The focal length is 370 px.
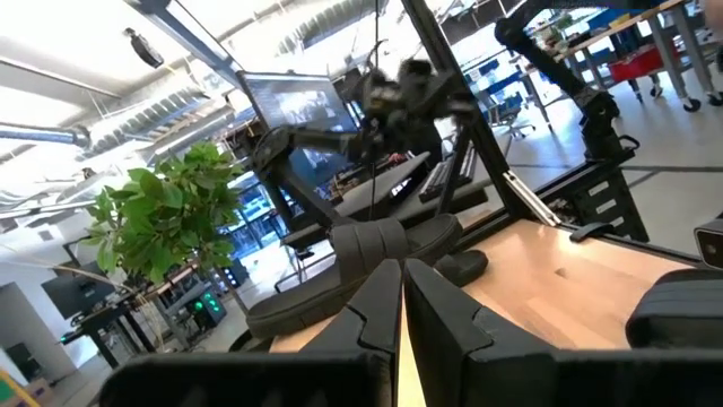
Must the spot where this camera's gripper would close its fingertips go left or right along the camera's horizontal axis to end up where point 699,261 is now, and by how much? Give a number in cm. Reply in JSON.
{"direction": "right", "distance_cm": 37.2}

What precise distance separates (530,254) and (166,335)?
15.913 feet

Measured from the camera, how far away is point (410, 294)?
0.309 feet

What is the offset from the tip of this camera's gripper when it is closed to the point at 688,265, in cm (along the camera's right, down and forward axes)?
(36.3, 4.7, 30.7)

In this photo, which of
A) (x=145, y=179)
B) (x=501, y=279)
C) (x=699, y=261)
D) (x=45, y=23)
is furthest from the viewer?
(x=45, y=23)

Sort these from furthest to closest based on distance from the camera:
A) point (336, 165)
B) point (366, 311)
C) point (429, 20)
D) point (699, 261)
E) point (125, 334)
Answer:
point (125, 334) > point (336, 165) > point (429, 20) > point (699, 261) > point (366, 311)

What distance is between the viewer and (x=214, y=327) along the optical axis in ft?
15.53

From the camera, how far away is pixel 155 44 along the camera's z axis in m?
3.65

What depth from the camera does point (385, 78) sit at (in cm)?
56.1

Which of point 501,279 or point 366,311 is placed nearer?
point 366,311

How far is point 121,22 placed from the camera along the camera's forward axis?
3201 millimetres

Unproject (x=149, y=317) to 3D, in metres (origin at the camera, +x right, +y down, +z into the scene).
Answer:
(-2.554, 1.304, 4.316)

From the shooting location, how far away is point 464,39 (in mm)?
4573

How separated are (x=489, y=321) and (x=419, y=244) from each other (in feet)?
1.09

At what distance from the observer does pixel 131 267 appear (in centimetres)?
51.9

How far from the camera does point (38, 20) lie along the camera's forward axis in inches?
109.24

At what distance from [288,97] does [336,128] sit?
24.0cm

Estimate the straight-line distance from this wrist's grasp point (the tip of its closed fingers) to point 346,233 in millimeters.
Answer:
306

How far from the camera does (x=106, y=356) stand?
396.6 centimetres

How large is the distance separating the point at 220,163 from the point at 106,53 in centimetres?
388.5

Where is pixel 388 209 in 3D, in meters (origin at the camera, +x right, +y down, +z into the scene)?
(0.075, 0.007, 1.164)

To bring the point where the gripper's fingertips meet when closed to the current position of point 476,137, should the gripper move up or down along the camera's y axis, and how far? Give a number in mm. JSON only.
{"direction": "up", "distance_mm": 167}

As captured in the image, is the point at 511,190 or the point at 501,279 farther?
the point at 511,190

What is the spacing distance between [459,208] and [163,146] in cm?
479.1

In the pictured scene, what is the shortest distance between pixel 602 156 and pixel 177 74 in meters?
4.45

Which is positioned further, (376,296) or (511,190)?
(511,190)

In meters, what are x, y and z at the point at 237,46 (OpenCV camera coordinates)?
(-1.369, -1.735, 3.935)
